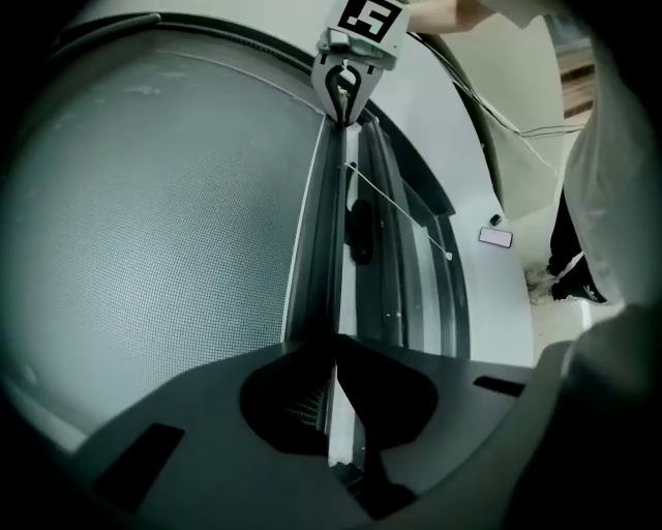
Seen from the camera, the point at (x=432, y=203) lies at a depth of seventy centimetres.
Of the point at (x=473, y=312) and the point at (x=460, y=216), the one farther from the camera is the point at (x=460, y=216).
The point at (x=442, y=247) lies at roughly seventy-three centimetres from the camera.
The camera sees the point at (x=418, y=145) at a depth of forty-six centimetres.
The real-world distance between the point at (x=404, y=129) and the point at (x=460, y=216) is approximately sixty centimetres.
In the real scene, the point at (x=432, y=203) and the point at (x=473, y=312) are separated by fifty-seven centimetres, point to point.
